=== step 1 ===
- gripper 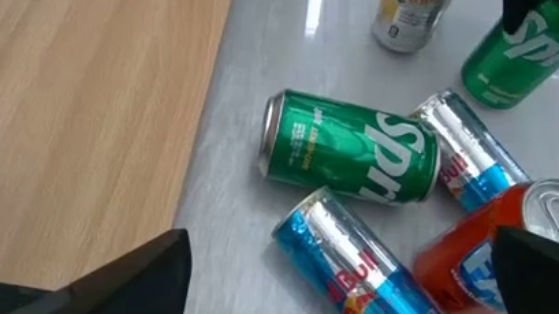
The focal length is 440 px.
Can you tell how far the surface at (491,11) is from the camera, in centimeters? ~49.3 centimeters
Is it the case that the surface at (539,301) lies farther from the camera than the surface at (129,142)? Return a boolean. False
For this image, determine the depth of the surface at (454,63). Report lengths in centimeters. ~43.9 centimeters
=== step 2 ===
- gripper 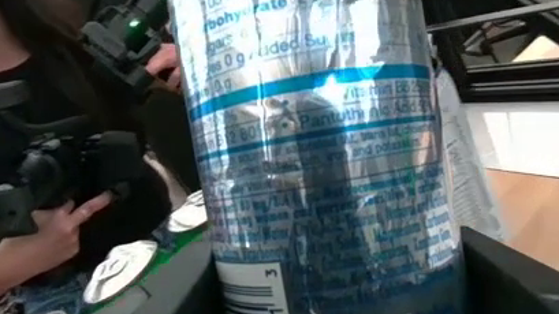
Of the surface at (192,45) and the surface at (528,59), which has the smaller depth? The surface at (192,45)
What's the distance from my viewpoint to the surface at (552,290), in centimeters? ~7.3 centimeters
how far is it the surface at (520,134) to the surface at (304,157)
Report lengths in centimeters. ~50.4 centimeters
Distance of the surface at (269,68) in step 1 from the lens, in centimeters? ~39.3 centimeters
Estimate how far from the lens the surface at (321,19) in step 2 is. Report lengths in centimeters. ~7.6 centimeters
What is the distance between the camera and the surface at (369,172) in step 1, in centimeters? ~29.3 centimeters
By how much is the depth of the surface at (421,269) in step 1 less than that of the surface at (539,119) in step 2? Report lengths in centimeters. 19.4 centimeters
